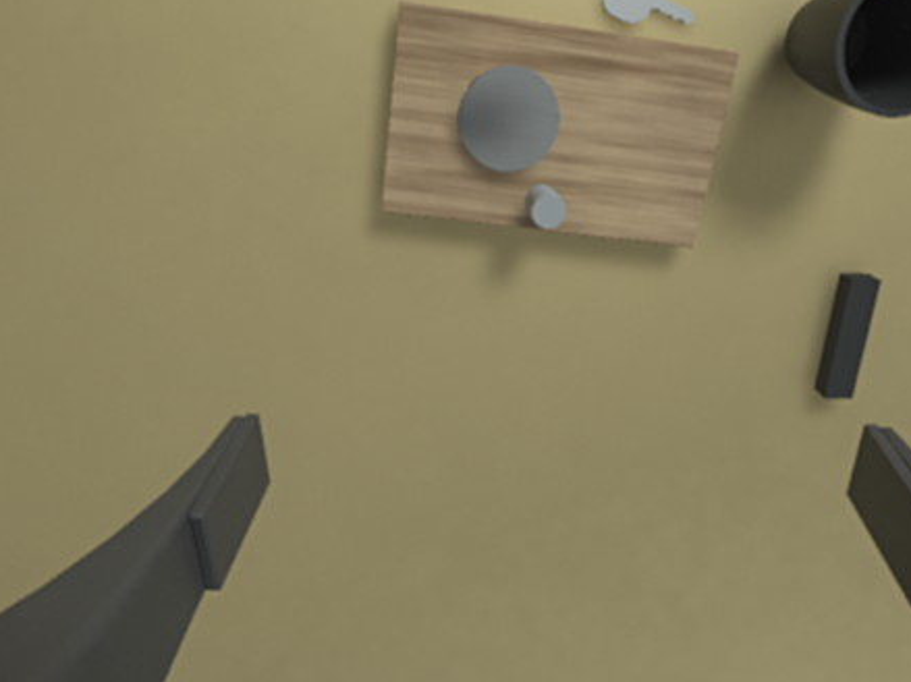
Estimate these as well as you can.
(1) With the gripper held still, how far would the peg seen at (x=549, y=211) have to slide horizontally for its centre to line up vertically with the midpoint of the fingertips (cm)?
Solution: roughly 4.2 cm
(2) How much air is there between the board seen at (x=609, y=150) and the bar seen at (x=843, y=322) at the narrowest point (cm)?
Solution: roughly 9.8 cm
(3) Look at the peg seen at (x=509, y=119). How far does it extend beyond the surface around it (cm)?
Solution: roughly 0.6 cm
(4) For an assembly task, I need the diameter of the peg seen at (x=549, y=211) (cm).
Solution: roughly 1.7 cm
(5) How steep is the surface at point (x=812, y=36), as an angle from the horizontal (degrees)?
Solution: roughly 83°
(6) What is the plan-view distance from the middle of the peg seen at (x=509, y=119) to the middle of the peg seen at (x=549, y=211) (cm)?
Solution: roughly 4.5 cm
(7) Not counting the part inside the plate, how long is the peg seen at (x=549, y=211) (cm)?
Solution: roughly 2.6 cm
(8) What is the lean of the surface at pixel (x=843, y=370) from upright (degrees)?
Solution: roughly 89°
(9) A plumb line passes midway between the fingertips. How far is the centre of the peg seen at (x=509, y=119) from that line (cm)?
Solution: roughly 3.7 cm
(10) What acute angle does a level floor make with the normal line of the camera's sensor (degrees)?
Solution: roughly 68°
